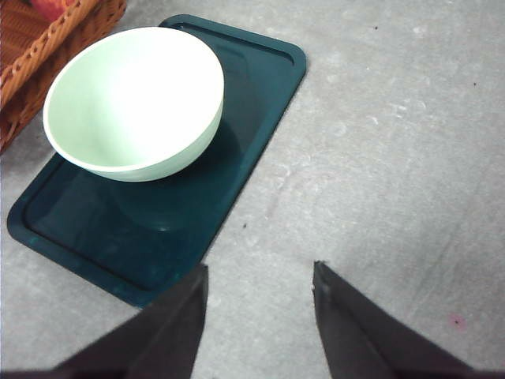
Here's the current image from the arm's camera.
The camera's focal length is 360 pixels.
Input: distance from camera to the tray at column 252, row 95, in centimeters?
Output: It's roughly 32.8 centimeters from the lens.
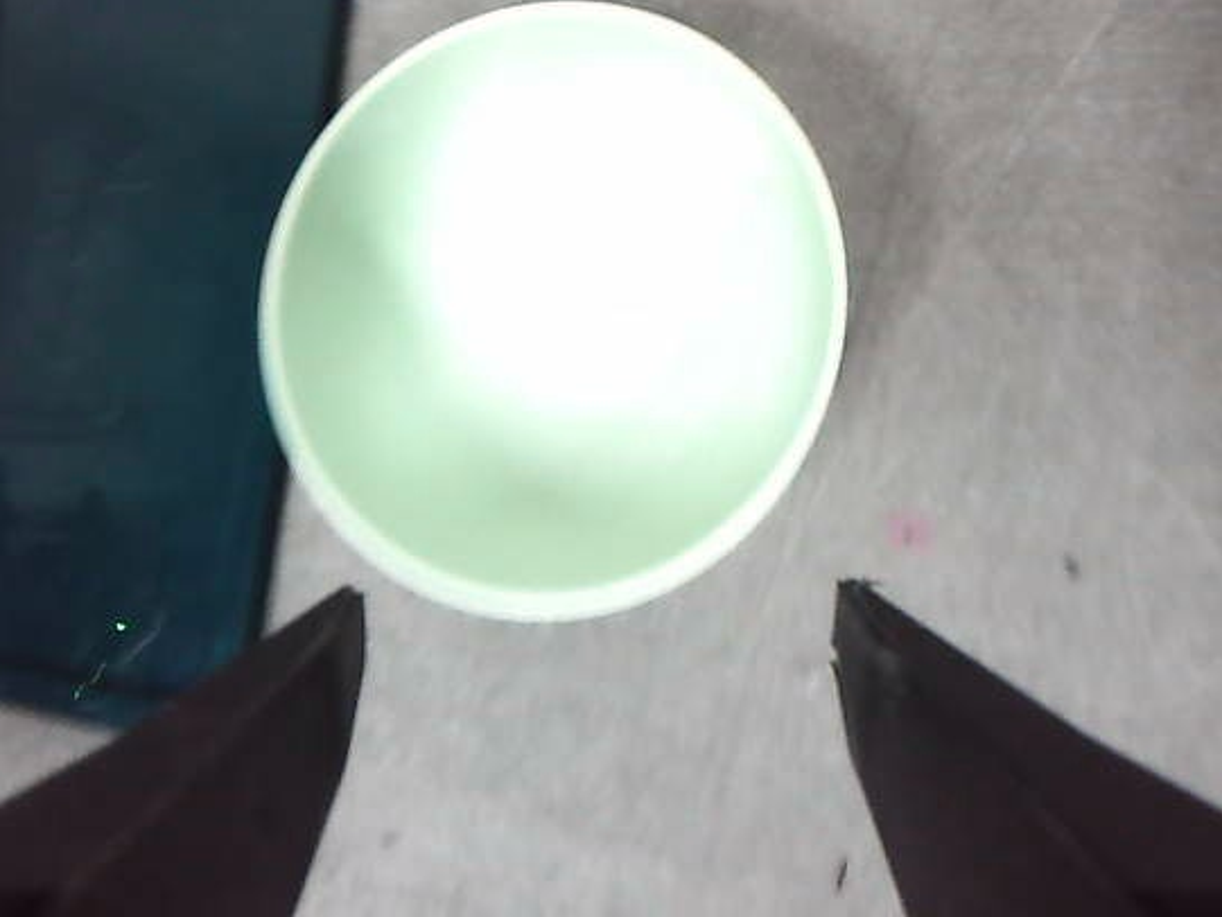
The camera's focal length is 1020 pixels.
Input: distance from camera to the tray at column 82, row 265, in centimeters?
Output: It's roughly 32.0 centimeters from the lens.
